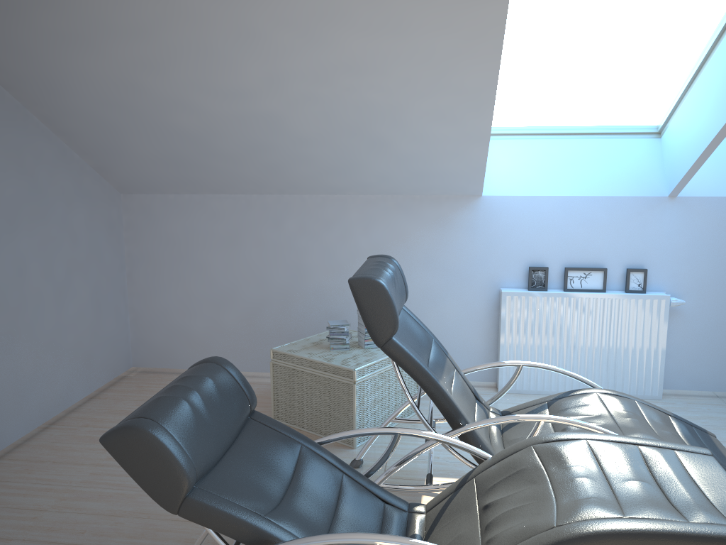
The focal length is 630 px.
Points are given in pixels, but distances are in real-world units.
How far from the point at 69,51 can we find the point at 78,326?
6.66 ft

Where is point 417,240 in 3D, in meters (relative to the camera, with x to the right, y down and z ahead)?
(0.42, -0.24, 4.85)

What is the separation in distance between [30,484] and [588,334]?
378 cm

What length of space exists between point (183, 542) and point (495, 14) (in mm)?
2842

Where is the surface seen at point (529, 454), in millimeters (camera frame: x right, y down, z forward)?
(624, 680, 2350)

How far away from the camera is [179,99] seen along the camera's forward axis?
12.3 ft

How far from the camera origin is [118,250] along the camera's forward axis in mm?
5086

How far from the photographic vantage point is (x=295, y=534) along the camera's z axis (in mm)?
2003

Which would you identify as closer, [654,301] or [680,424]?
[680,424]

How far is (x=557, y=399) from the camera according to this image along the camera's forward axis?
333 centimetres

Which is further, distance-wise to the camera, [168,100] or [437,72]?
[168,100]

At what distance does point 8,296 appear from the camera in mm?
3818

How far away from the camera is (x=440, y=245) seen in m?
4.84

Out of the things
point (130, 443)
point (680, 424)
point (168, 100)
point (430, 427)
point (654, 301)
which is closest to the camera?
point (130, 443)

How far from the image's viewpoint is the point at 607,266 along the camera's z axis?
15.4 feet

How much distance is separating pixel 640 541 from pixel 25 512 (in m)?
2.90

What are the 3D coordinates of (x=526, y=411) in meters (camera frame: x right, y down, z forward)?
(0.86, 0.74, 3.33)

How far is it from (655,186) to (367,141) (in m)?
2.18

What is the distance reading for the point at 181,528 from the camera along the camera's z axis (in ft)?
9.97

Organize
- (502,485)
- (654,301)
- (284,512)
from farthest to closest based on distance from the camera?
(654,301) → (502,485) → (284,512)

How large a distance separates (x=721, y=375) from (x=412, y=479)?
2724 mm

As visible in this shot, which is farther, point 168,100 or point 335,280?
point 335,280

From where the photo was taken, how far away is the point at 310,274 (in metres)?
5.01
